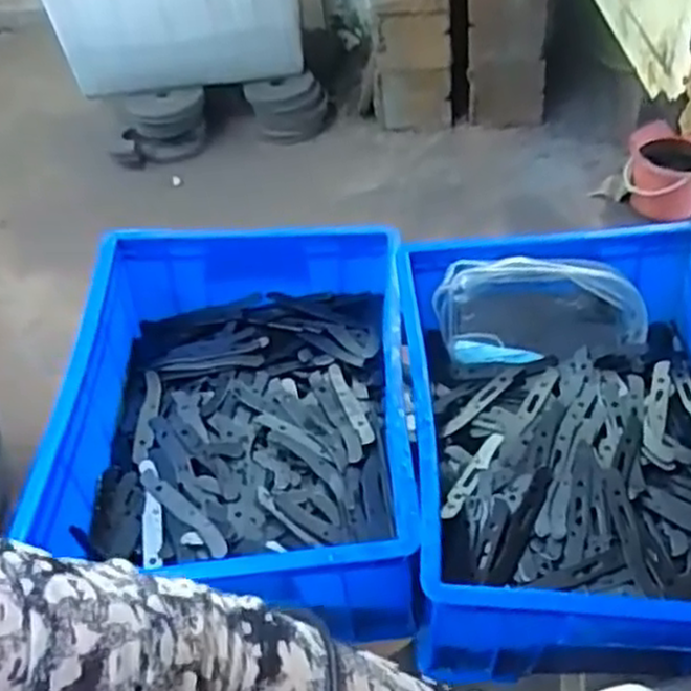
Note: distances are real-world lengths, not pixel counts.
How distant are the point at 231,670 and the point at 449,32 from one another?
2.123 metres

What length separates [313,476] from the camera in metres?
0.708

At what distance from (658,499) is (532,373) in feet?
0.587

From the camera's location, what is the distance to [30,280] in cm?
196.5

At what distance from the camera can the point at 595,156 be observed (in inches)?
87.86

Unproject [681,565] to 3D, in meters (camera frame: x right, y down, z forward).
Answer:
(0.268, 0.176, 0.616)

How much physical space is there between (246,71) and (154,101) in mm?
254

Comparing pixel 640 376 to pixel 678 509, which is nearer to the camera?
pixel 678 509

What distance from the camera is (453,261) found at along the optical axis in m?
0.821

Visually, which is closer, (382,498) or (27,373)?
(382,498)

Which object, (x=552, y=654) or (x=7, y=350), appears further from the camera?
(x=7, y=350)

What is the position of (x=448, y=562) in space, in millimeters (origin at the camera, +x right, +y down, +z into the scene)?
(84, 177, 641)

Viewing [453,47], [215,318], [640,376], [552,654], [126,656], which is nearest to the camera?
[126,656]

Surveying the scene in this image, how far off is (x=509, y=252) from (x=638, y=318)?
0.483ft

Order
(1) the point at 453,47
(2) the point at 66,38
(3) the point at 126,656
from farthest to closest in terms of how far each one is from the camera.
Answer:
(1) the point at 453,47, (2) the point at 66,38, (3) the point at 126,656

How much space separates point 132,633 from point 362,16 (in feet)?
8.420

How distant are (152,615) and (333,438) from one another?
0.468 meters

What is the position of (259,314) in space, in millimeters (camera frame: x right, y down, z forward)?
(-93, -33, 887)

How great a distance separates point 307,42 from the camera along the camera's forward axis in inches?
99.19

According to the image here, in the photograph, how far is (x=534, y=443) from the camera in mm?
702

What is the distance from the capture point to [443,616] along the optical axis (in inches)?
21.33

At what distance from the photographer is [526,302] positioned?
80.4cm

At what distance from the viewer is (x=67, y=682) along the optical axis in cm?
23.6
